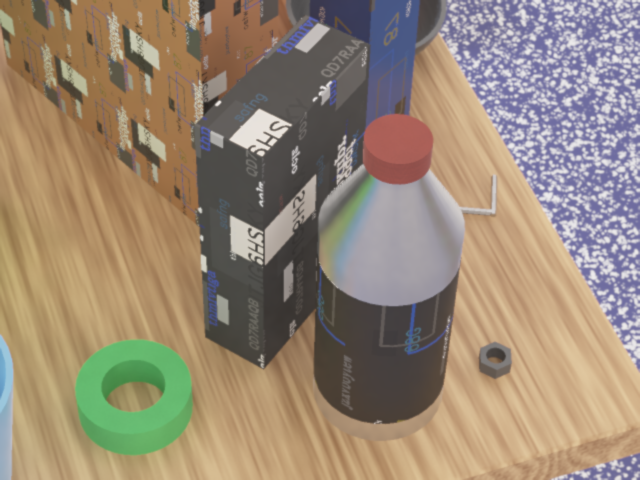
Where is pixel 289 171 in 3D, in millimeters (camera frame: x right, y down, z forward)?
(-14, -32, 764)

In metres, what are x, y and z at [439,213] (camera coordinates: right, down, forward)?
(0.053, -0.012, 0.729)

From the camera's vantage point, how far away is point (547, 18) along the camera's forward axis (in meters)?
2.417

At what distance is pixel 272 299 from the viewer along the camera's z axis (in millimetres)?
818

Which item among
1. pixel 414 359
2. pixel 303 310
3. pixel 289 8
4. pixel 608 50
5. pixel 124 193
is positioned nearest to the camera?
pixel 414 359

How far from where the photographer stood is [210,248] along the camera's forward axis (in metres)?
0.804

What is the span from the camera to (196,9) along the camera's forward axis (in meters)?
0.787

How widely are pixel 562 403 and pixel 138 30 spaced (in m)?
0.290

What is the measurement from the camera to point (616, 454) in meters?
0.850

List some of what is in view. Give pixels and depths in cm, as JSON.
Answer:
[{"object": "bottle", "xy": [386, 287], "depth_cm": 73.2}, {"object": "box", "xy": [275, 183], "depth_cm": 75.6}]

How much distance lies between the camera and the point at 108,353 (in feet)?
2.733

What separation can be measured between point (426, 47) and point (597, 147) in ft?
4.260

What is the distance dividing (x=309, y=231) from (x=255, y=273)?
0.041 metres

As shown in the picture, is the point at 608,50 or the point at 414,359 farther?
the point at 608,50

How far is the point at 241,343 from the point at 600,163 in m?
1.452

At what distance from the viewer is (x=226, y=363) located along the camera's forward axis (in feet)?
2.802

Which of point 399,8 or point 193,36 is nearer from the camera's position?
point 193,36

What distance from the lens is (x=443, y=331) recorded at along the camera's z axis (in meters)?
0.779
